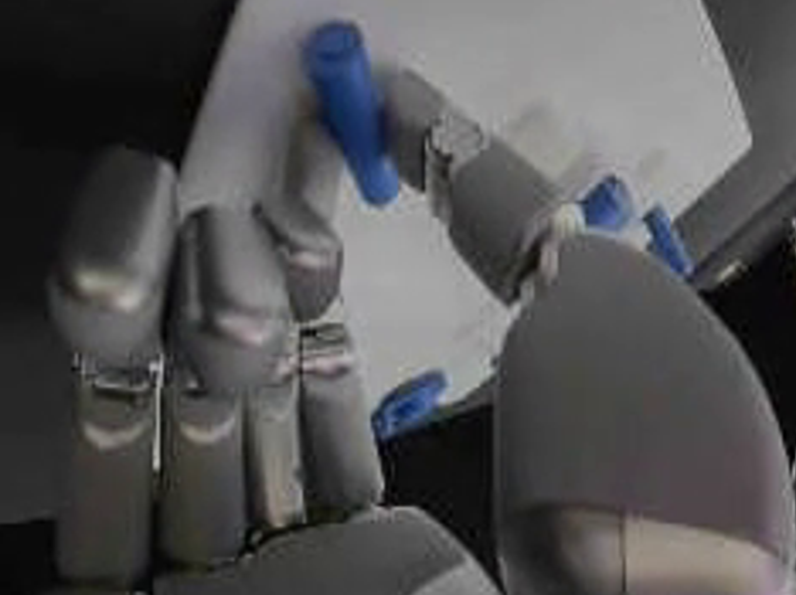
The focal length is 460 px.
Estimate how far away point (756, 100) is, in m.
0.237
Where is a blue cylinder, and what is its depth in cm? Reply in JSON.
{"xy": [338, 66], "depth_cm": 10.0}
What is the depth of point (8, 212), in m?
0.110
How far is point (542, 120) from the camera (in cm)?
16.3
